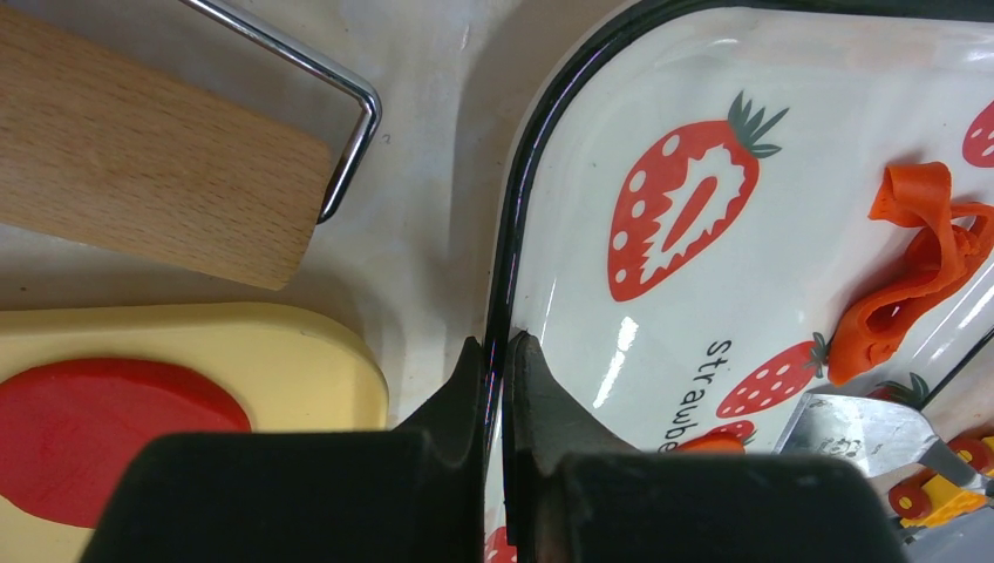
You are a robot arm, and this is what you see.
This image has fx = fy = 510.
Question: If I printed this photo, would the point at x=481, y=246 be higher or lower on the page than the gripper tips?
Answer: Higher

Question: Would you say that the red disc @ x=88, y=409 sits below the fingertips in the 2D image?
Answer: Yes

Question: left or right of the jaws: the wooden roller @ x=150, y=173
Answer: Left

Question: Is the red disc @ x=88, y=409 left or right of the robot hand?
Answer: Left

